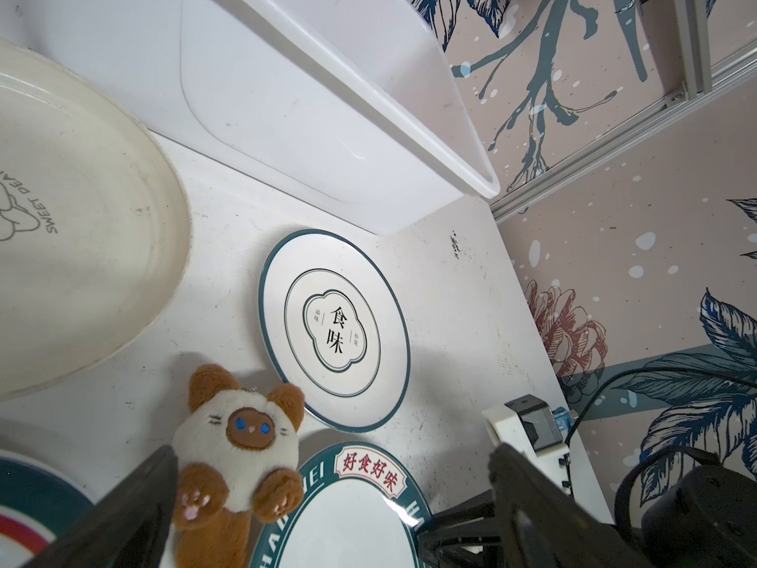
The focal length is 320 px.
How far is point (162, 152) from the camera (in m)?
0.230
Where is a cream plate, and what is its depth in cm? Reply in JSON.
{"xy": [36, 209], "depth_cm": 18.6}
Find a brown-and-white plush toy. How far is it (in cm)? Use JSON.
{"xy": [235, 442], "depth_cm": 17.6}
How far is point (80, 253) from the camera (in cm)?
19.3
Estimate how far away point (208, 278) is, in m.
0.245
